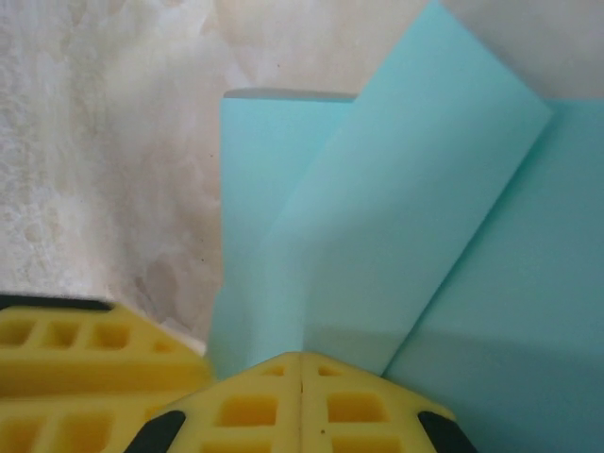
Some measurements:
Kindly provide the distance between the spot at (423, 330) and the paper near (396, 208). [centimetres] Round it.
Estimated: 2 cm.

Estimate depth: the spot at (197, 184). [centimetres] Round it.
It's roughly 11 cm from the lens.

Depth-wise, which is further back, the paper near (396, 208) or the spot at (139, 280)?
The spot at (139, 280) is farther.

Based on this photo, what's the distance between the spot at (409, 273) and the spot at (176, 179)? [centimetres] Round it.
8 cm

Would you say the spot at (423, 330) sits under 4 cm away from the camera?
no

